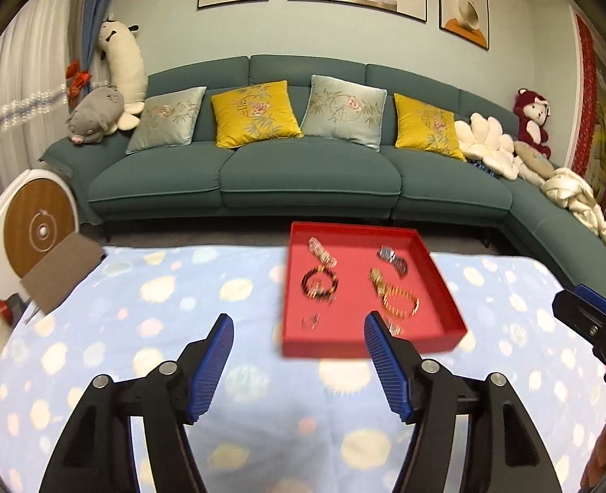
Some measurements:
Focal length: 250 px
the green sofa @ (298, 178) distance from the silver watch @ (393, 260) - 22.0 inches
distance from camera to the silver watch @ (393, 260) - 17.5 inches
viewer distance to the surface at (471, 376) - 9.9 inches
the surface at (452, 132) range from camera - 45.8 inches
